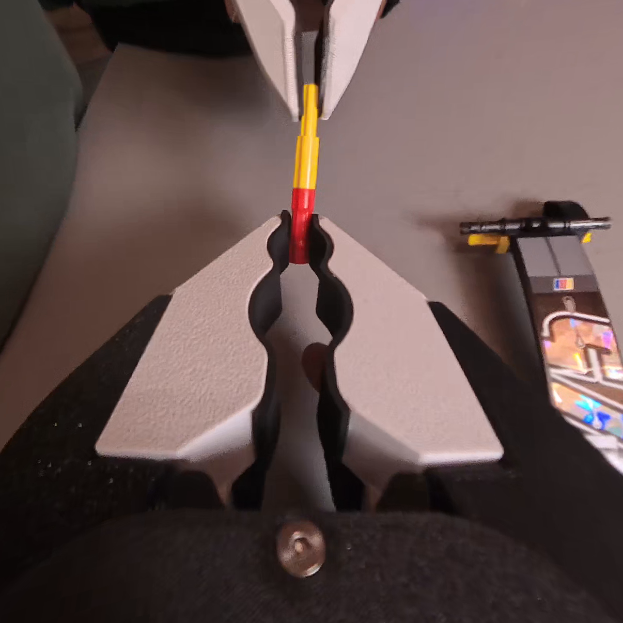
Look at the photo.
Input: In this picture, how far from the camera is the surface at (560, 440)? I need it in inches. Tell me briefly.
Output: The camera sees the surface at (560, 440) at a depth of 2.8 inches.
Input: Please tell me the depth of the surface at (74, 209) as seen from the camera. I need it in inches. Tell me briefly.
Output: Looking through the camera, the surface at (74, 209) is about 9.3 inches away.
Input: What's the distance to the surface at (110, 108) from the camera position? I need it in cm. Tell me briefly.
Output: In camera coordinates, the surface at (110, 108) has a depth of 27.1 centimeters.
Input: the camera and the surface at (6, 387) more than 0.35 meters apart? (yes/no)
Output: no
